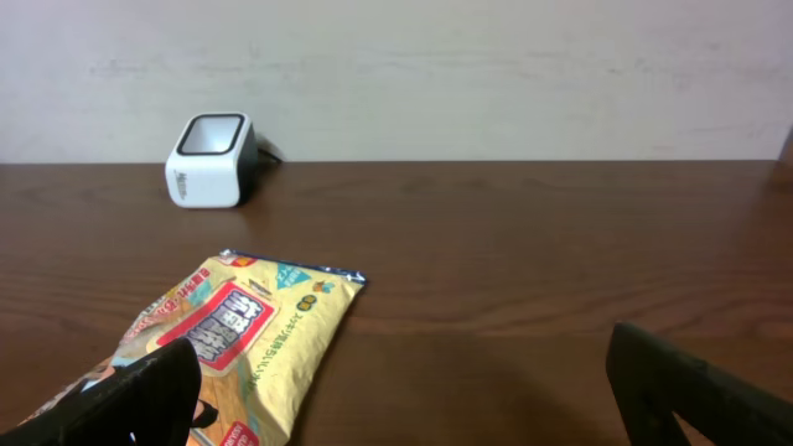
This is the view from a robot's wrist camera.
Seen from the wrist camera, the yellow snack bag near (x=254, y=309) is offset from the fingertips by 10.1 centimeters left.
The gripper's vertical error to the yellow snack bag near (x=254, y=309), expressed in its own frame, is 10.8 centimeters down.
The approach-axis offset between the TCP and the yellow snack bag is 16.6 centimeters.
